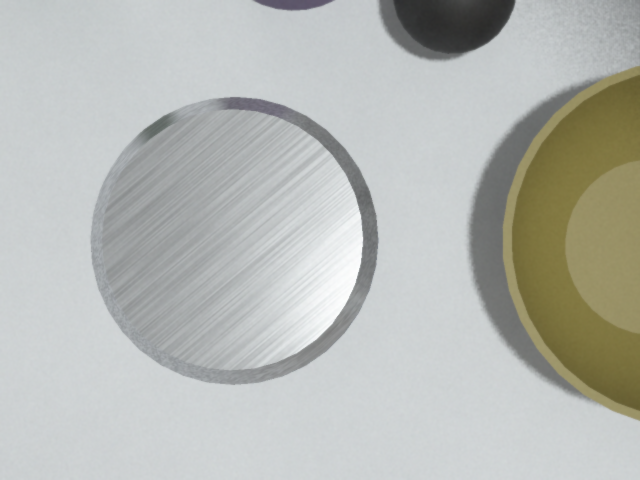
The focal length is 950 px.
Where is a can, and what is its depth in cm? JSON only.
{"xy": [234, 240], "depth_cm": 23.9}
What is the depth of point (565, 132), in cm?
32.2
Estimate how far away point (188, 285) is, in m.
0.24
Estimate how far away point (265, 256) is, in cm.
23.9
